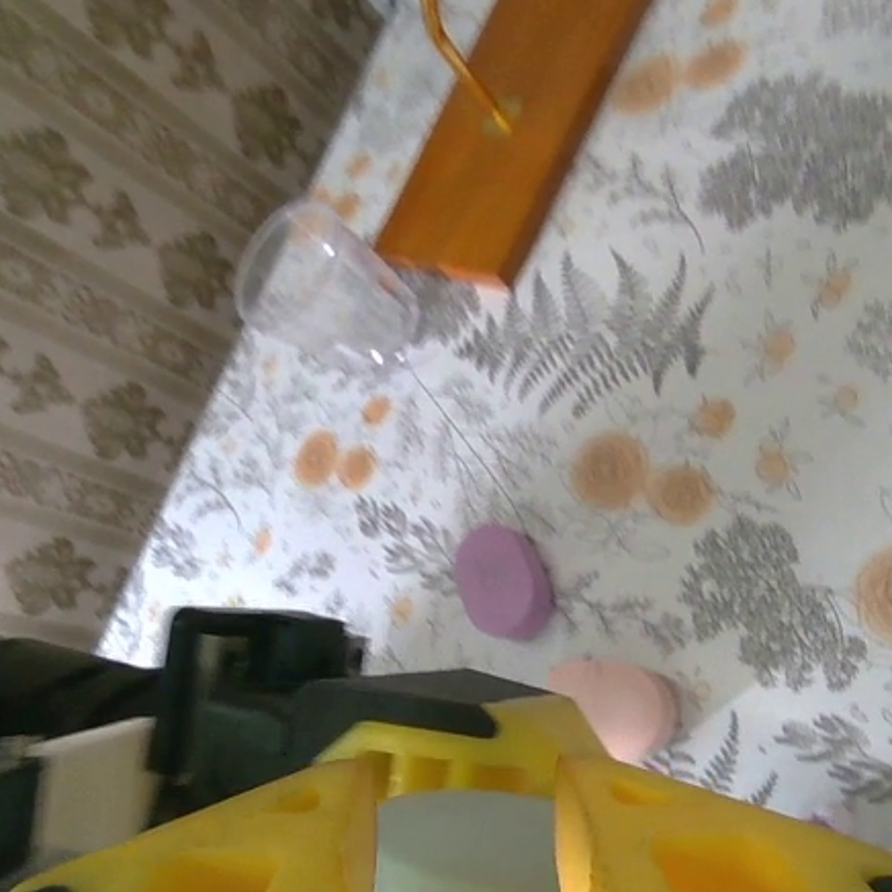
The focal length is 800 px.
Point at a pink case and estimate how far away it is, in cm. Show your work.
Pixel: (614, 706)
Edges: (585, 657), (665, 745)
Size in the image = sqrt((665 - 585)^2 + (745 - 657)^2) = 119 px
True size ≈ 4.9 cm
Depth = focal length * true size / size in the image = 800 * 4.9 / 119 = 32.9 cm
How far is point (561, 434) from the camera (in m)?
0.43
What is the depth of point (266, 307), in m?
0.49
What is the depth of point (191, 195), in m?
0.66
